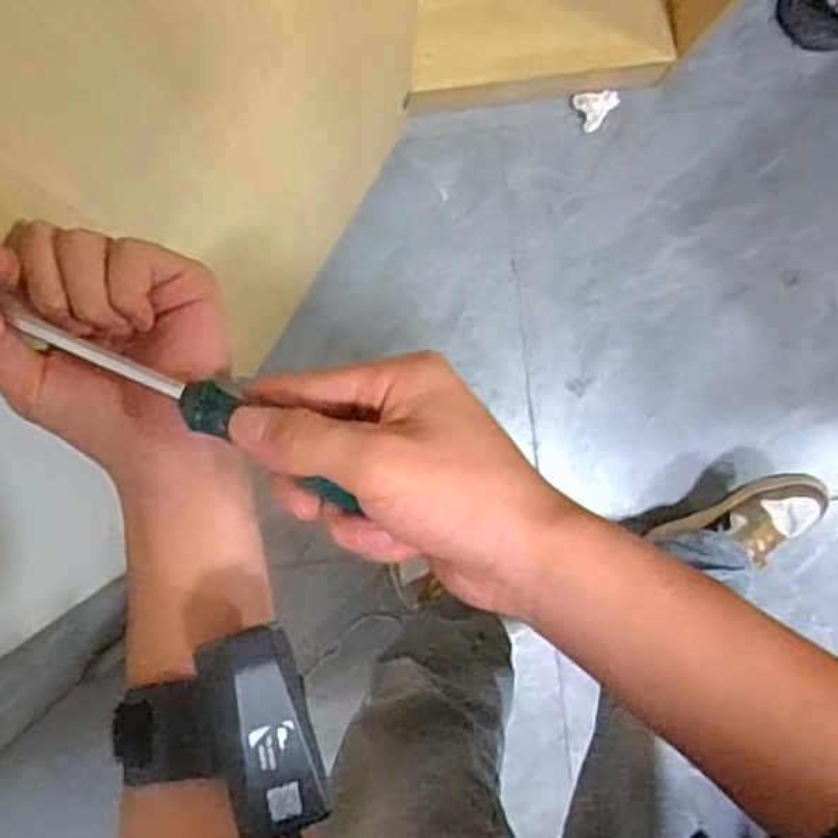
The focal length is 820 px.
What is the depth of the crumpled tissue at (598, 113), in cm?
118.4
